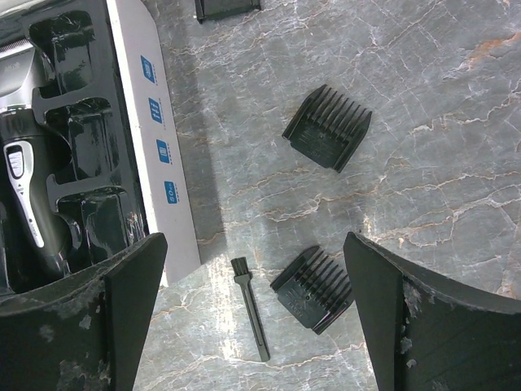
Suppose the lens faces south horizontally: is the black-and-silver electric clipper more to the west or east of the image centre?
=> east
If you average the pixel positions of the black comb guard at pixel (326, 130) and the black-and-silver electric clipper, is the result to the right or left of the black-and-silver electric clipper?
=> right
